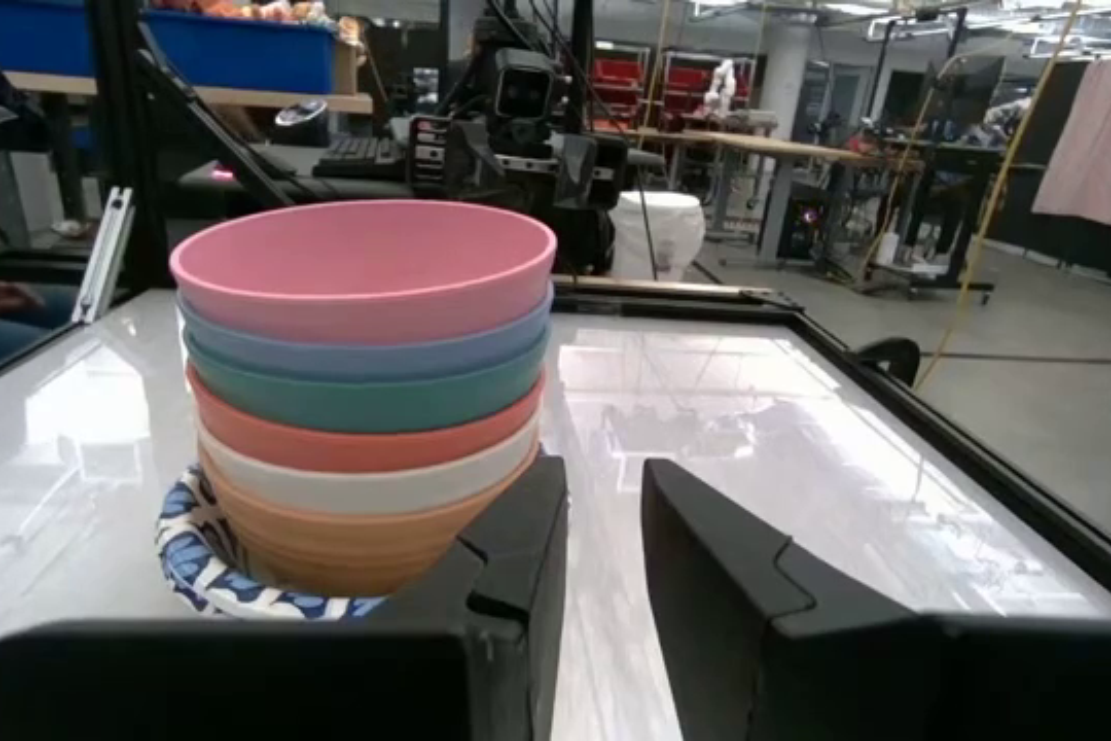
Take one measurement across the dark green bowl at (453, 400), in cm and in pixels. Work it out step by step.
True span ≈ 12.1 cm
Edge pixels: (204, 382), (533, 382)
Apparent span = 533 − 204 = 329 px
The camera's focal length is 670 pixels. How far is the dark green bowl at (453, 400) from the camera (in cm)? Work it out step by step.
Depth = focal length × true span / apparent span = 670 × 12.1 / 329 = 24.6 cm
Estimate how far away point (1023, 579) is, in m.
0.412
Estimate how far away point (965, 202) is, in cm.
428.8
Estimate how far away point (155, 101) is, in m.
0.666
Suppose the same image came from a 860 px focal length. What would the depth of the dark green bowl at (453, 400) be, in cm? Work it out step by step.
Depth = focal length × true span / apparent span = 860 × 12.1 / 329 = 31.6 cm
